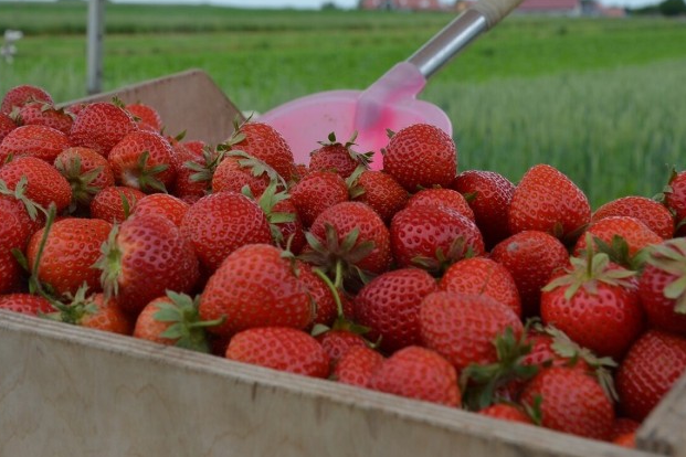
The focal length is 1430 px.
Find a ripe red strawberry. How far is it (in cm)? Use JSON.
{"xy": [594, 304], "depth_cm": 53.8}
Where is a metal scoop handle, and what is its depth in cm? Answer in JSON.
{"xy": [470, 24], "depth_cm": 87.6}
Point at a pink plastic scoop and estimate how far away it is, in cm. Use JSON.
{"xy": [391, 87], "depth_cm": 87.6}
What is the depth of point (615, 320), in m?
0.537
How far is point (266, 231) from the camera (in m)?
0.578
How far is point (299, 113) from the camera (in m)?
0.893
